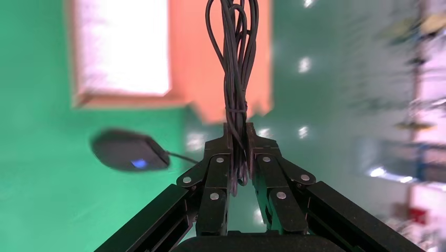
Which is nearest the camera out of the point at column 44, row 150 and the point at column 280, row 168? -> The point at column 280, row 168
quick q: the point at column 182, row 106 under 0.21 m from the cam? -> No
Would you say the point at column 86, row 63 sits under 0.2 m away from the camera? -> No
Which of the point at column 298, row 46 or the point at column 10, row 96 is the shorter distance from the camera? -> The point at column 10, row 96
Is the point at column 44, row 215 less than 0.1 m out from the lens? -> No
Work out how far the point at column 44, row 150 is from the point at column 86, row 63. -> 0.140 m
